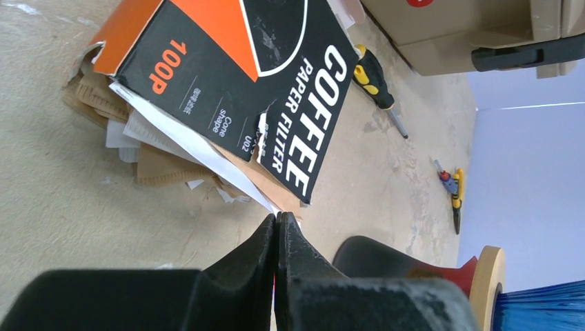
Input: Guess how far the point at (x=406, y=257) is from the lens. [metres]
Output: 0.308 metres
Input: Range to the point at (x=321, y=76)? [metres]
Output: 0.201 metres
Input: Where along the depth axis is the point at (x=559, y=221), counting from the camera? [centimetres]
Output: 69.3 centimetres
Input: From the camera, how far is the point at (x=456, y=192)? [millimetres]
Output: 655 millimetres
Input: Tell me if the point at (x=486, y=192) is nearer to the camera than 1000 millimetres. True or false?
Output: true
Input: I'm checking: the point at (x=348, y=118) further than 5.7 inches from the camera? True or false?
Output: true
